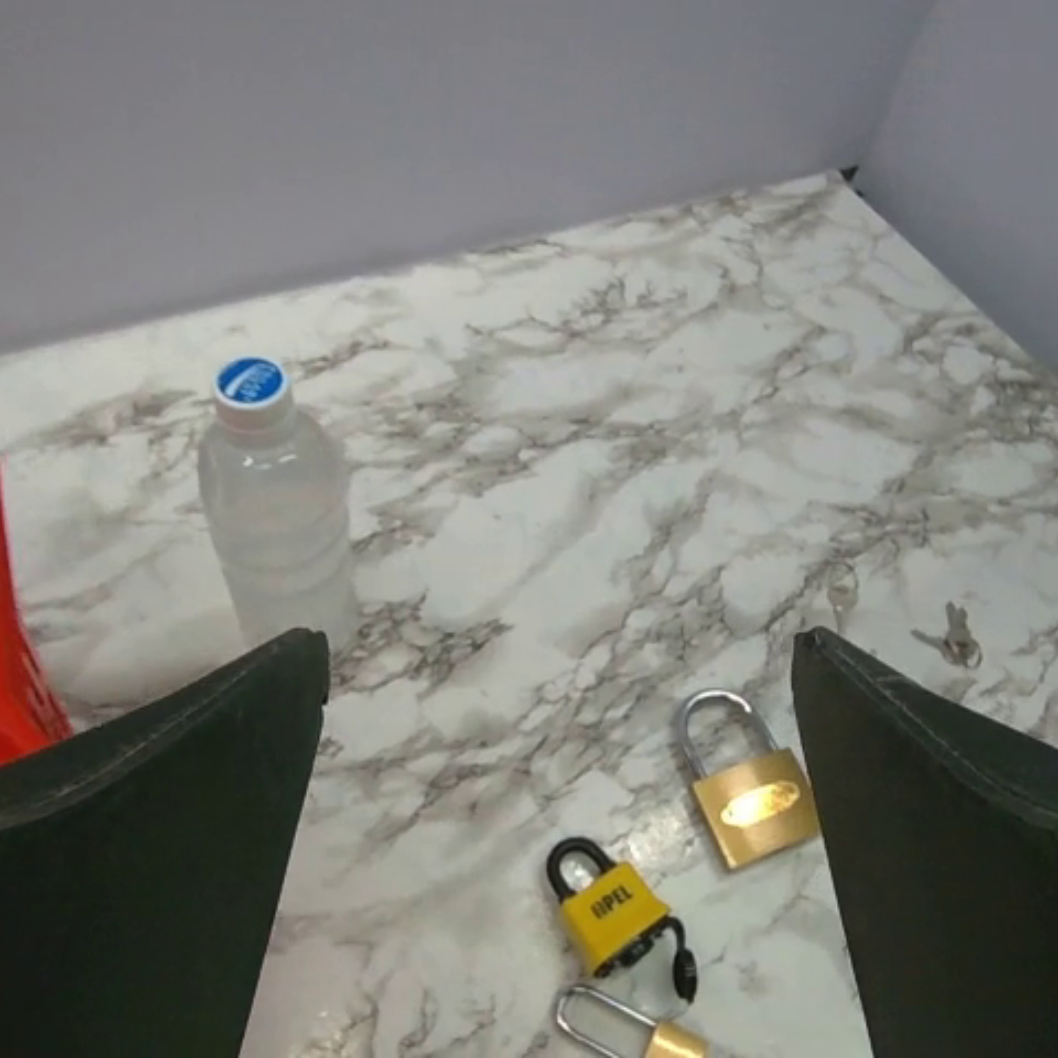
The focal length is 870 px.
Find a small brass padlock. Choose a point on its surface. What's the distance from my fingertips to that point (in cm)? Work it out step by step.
Where the fingertips would meet: pixel (555, 648), depth ≈ 14.9 cm
Small brass padlock: pixel (613, 920), depth ≈ 42.0 cm
Forward = object depth - fingertip depth = 42.0 - 14.9 = 27.1 cm
Right of the fingertips ≈ 1.7 cm
Down from the fingertips ≈ 16.7 cm
Distance = √(forward² + right² + down²) = √(27.1² + 1.7² + 16.7²) = 31.9 cm
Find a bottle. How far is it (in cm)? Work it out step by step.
Position in the image: (274, 474)
Edge pixels: (205, 510), (346, 501)
Size in the image = √((346 - 205)² + (510 - 501)²) = 141 px
Physical size ≈ 6.0 cm
Distance from the camera = focal length × physical size / size in the image = 870 × 6.0 / 141 = 37.0 cm
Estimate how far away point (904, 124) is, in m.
0.861
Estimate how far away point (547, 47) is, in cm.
61.8
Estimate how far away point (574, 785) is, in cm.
48.3
